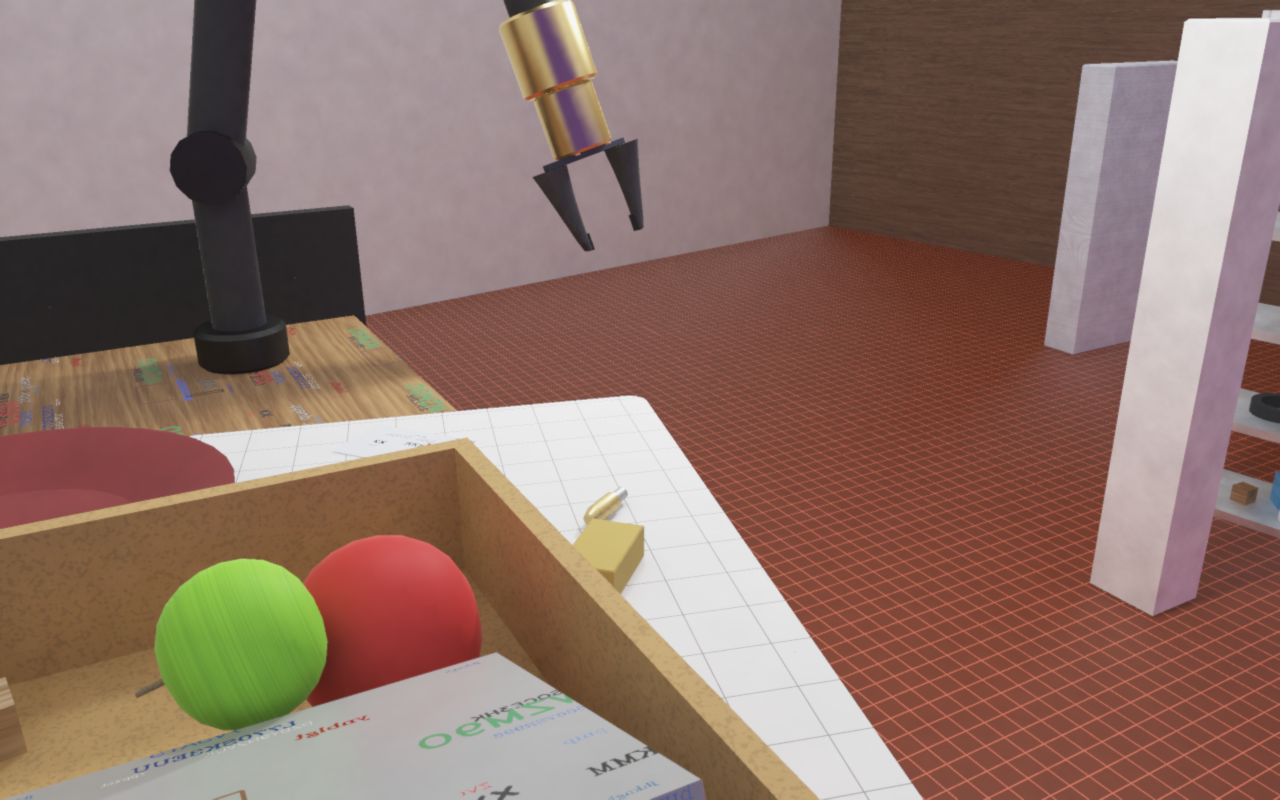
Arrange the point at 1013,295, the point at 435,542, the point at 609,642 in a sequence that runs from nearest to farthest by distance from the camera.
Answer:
the point at 609,642 < the point at 435,542 < the point at 1013,295

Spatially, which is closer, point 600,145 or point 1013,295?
point 600,145

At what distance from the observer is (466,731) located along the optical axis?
302 mm

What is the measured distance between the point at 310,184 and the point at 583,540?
284.7 cm

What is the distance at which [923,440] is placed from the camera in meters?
2.330

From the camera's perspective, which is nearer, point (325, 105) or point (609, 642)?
point (609, 642)

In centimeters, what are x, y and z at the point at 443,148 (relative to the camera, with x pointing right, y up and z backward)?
(-65.2, 83.4, -337.1)

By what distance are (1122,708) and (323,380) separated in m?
1.190

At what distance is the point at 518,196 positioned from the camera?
3606 millimetres

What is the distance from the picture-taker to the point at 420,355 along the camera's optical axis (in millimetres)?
2952

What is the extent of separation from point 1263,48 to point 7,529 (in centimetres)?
150.2

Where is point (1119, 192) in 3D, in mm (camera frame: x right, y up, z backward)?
(1312, 568, -2780)

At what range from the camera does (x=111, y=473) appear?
0.663m

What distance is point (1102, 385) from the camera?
266.4cm

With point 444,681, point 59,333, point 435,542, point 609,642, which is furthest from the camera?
point 59,333

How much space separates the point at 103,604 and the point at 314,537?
9.7cm

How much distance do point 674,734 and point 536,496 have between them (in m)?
0.314

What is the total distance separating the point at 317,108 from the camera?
307.0 cm

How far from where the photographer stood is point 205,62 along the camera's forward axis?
0.803 metres

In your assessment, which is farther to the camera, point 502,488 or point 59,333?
point 59,333

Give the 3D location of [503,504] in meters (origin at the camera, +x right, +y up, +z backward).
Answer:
(-0.064, -0.049, -0.473)

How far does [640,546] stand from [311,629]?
236mm

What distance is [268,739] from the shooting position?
32.6 centimetres
